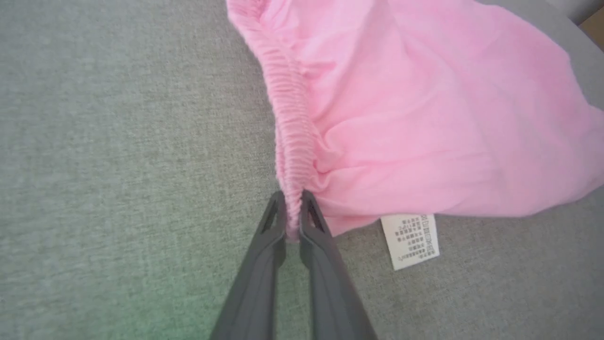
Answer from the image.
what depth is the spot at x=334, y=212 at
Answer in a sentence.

The scene depth at the spot at x=334, y=212 is 102 mm.

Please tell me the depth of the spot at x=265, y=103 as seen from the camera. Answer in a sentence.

As far as I can tell, the spot at x=265, y=103 is 122 mm from the camera.

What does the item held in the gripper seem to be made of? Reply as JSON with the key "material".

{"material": "fabric"}

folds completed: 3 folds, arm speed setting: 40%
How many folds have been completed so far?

3 folds have been completed.

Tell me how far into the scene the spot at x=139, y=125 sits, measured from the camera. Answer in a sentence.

The range from the camera to the spot at x=139, y=125 is 106 mm.

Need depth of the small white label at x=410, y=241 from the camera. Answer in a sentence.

The depth of the small white label at x=410, y=241 is 114 mm.

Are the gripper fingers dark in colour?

Yes, they're dark.

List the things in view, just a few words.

pink garment, white tag, gripper fingers, grey surface

